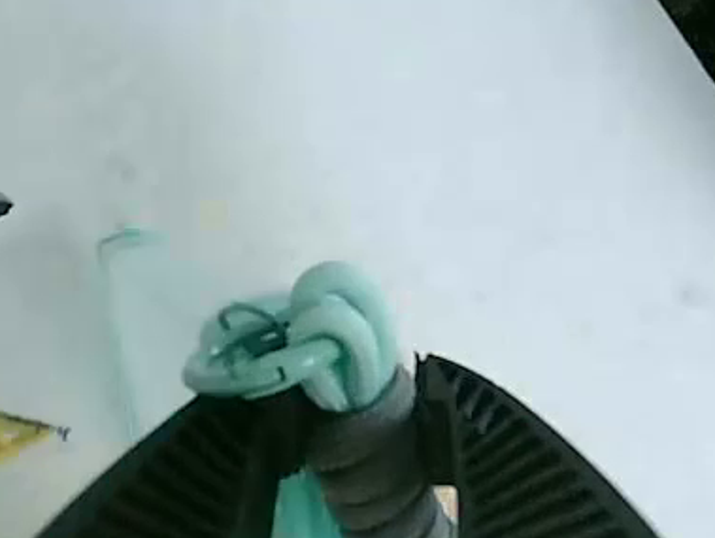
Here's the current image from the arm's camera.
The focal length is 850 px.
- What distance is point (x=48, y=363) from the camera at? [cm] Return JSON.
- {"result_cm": 33.9}
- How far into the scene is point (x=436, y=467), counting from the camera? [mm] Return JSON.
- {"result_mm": 126}
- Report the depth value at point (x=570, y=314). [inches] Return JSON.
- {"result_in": 16.2}
